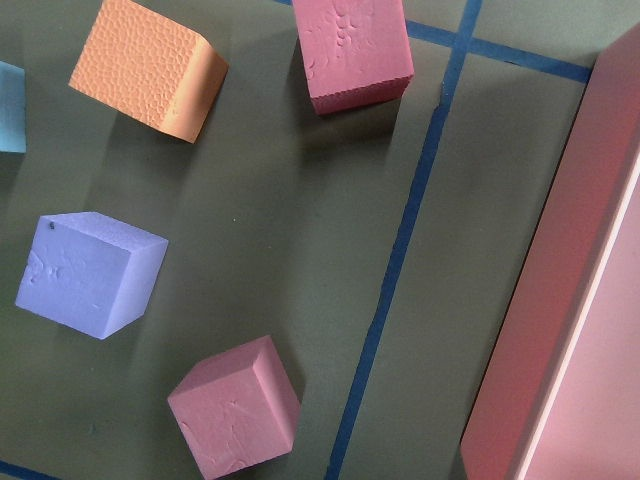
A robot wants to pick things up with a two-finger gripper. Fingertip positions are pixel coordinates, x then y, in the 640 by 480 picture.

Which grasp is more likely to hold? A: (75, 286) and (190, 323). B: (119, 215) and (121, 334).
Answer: B

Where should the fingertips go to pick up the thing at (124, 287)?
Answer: [[102, 206], [114, 335]]

